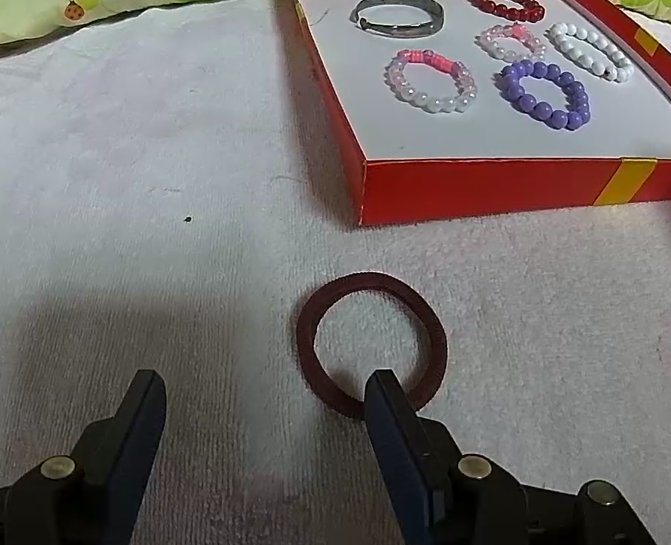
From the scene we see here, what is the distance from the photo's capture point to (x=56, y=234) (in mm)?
174

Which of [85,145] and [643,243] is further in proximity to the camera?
[85,145]

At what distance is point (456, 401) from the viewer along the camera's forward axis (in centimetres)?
13.9

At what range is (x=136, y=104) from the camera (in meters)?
0.229

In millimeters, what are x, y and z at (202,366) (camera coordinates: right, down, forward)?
(-43, 31, 144)

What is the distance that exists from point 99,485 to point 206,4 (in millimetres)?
364

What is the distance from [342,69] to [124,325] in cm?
17.8

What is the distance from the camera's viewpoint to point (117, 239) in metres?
0.173

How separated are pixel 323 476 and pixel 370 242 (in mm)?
88

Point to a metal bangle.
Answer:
[397,15]

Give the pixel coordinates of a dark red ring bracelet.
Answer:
(371, 340)

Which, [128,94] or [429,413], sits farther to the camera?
[128,94]

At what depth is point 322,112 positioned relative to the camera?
0.734 feet

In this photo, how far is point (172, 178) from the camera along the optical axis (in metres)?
0.194

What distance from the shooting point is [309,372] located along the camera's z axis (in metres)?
0.143

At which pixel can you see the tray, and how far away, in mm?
(544, 185), 169 mm

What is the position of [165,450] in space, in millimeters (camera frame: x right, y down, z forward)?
(-51, 56, 127)

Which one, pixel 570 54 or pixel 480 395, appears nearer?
pixel 480 395

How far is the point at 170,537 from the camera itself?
4.39 inches

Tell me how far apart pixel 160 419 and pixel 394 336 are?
8.0 centimetres
